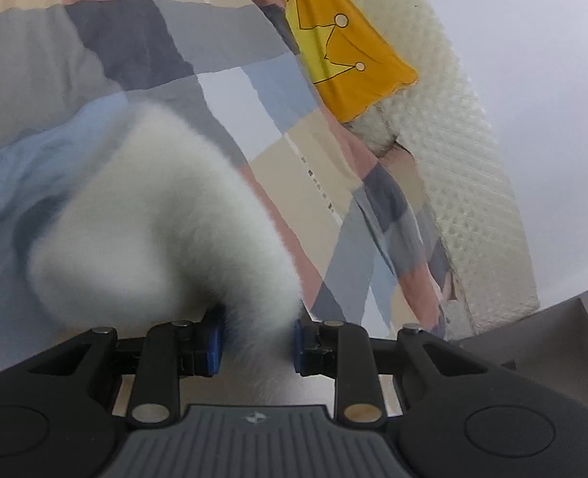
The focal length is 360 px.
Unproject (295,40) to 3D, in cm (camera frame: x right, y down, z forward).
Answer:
(1.5, -57.0, 92.3)

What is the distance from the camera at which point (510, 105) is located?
3.820 feet

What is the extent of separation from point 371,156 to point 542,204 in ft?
2.923

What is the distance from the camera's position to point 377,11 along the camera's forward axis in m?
1.064

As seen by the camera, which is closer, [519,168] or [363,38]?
[363,38]

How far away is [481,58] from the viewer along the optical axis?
3.671 feet

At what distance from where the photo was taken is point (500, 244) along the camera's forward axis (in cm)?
133.3

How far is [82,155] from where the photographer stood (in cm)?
29.0

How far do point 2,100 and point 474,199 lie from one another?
56.74 inches

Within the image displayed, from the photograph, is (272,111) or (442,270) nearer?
(272,111)

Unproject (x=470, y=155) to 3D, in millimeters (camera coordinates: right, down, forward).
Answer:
(680, -307, 1225)

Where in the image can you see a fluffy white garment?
(162, 229)

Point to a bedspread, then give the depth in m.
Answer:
[18,41], 0.248 m

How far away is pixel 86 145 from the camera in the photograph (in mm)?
295

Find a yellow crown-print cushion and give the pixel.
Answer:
(345, 51)

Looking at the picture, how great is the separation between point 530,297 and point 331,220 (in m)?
1.252

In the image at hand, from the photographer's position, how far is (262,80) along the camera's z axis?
72.5 centimetres

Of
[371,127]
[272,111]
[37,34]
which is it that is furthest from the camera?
[371,127]

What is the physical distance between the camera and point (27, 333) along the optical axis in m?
0.206

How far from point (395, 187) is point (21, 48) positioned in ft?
3.299
